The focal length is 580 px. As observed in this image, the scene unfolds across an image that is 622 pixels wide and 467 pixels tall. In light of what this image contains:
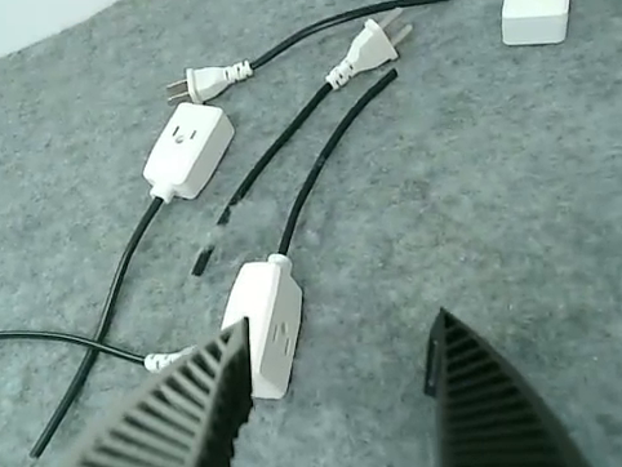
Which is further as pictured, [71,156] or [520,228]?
[71,156]

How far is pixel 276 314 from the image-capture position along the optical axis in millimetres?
226

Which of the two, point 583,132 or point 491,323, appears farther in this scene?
point 583,132

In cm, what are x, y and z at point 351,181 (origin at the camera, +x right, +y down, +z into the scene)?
(2.0, -2.5, 28.1)

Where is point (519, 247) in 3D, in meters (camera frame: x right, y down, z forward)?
(0.084, 0.005, 0.236)

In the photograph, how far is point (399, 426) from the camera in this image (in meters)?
0.21

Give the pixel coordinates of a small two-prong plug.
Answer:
[169,360]

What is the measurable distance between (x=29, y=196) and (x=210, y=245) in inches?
5.57

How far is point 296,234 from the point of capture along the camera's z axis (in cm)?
27.4

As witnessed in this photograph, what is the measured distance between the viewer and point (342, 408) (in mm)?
222

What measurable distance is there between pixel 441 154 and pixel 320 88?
0.289 ft

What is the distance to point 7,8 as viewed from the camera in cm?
42.8

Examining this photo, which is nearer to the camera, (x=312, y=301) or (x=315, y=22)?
(x=312, y=301)

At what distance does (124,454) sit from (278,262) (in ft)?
0.53

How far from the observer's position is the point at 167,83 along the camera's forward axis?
37.1 centimetres

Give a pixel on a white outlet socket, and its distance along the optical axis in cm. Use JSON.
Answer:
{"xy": [265, 324], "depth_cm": 22.0}

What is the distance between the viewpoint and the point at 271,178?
0.979 ft

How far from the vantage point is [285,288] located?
23.6 centimetres

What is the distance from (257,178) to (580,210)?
153 millimetres
